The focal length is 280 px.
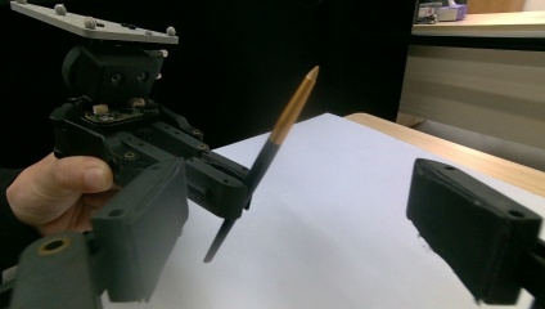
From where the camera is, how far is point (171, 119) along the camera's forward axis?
20.2 cm

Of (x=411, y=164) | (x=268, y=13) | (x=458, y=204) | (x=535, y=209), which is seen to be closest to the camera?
(x=458, y=204)

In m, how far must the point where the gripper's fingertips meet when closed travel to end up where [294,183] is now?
0.304

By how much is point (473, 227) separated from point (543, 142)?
1.556m

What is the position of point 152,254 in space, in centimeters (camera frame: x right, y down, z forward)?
(-3.2, 2.7, 7.4)

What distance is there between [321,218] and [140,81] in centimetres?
24.9

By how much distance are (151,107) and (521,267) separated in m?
0.208

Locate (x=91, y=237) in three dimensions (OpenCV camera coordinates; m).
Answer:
(-0.042, 0.020, 0.064)

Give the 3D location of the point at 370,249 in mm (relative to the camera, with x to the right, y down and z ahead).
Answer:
(103, 100, 291)

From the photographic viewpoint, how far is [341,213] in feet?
1.137

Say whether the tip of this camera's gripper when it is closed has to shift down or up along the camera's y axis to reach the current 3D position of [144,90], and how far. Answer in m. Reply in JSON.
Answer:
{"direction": "up", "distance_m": 0.050}

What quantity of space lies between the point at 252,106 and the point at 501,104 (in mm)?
1131

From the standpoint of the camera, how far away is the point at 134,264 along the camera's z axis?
0.067 m

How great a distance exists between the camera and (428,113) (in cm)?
157.3

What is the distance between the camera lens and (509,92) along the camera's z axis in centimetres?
122.1

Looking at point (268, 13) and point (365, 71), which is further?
point (365, 71)

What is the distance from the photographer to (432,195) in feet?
0.289

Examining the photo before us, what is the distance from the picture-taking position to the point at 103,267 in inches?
2.57

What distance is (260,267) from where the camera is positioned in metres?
0.286

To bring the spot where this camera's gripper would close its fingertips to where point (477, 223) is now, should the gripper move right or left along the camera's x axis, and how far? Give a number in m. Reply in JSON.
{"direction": "right", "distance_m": 0.044}

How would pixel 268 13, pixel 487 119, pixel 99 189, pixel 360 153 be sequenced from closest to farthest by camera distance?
pixel 99 189, pixel 360 153, pixel 268 13, pixel 487 119

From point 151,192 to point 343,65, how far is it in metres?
1.352

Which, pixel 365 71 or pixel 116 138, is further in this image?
pixel 365 71

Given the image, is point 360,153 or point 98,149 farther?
point 360,153

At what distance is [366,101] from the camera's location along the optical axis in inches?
54.37

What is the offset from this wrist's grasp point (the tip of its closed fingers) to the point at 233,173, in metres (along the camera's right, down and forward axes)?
(-0.032, 0.005, 0.053)

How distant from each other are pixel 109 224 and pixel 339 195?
1.123 ft
